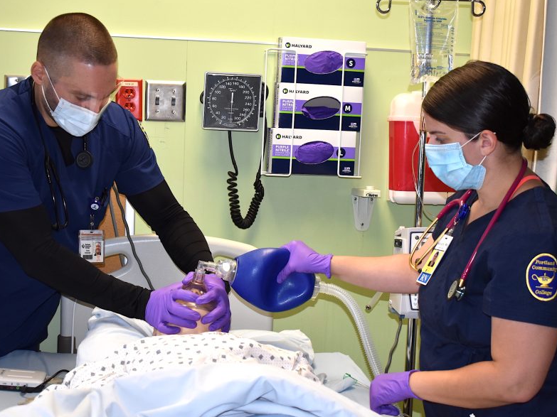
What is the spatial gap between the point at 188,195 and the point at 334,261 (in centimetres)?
89

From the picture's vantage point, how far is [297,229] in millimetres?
2788

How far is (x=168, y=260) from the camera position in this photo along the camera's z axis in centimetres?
236

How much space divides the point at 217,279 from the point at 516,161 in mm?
909

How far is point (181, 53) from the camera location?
2.62 m

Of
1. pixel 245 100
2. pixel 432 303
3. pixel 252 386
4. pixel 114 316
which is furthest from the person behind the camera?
pixel 245 100

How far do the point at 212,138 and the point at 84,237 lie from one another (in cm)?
79

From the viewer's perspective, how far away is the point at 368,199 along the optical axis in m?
2.78

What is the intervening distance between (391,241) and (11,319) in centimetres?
164

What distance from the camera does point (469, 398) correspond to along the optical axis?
1489 millimetres

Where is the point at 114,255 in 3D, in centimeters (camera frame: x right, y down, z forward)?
(-70, 20, 266)

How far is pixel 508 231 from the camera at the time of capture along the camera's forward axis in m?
1.49

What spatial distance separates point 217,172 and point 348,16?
890mm

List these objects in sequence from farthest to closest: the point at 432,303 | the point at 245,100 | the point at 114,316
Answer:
the point at 245,100 > the point at 114,316 > the point at 432,303

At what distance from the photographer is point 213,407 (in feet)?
4.30

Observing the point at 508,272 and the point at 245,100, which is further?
the point at 245,100

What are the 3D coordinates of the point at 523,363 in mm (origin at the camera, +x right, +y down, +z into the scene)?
(541, 342, 1403)

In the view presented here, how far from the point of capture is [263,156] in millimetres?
2672

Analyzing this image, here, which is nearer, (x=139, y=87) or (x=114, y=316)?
(x=114, y=316)

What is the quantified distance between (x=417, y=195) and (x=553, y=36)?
2.57 ft

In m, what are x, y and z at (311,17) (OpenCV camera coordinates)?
(0.14, -0.82, 2.70)

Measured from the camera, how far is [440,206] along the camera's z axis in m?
2.92

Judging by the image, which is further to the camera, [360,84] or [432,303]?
[360,84]
